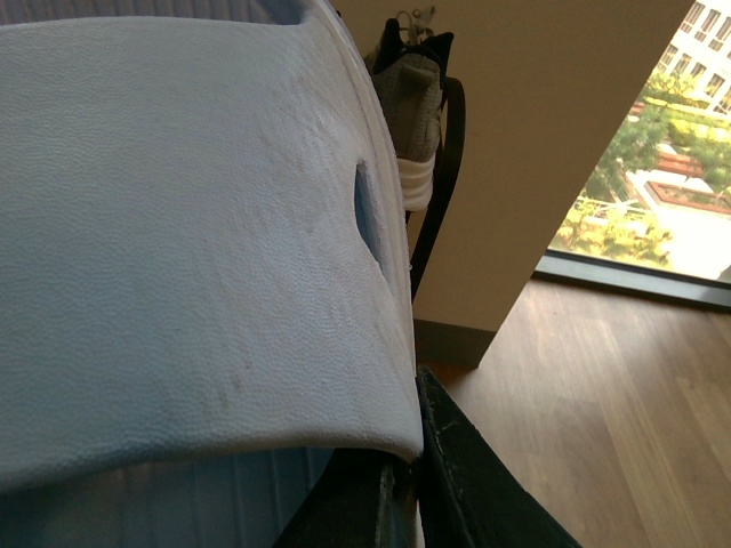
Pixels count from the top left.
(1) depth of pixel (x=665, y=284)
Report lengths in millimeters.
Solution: Roughly 1181 mm.
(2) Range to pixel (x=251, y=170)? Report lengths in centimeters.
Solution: Roughly 7 cm.
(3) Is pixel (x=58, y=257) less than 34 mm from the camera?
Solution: No.
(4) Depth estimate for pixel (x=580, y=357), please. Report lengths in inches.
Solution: Roughly 37 in.
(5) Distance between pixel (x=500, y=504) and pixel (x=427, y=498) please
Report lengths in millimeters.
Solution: Roughly 18 mm.
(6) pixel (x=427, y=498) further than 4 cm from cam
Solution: Yes.
